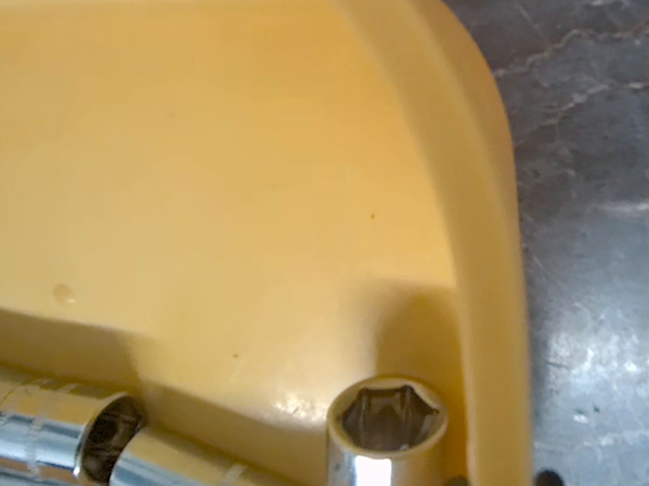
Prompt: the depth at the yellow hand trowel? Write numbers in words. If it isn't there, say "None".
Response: None

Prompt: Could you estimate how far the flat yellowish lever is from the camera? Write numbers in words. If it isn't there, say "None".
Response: None

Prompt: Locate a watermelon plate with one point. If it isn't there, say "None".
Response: None

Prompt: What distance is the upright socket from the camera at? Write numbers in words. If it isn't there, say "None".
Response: five inches

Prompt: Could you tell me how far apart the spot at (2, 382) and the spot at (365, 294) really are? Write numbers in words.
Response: four inches

